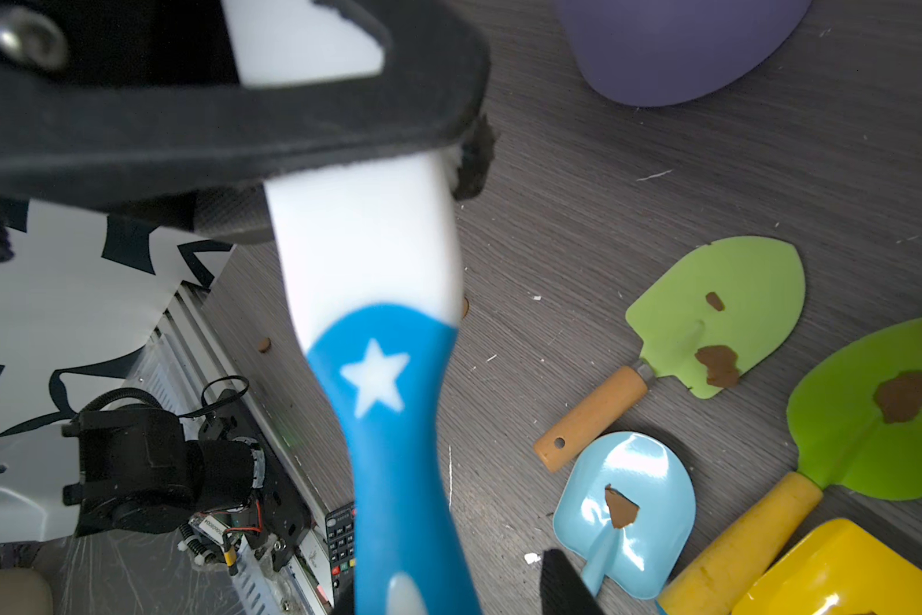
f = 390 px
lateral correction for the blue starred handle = left
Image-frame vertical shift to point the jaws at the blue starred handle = up
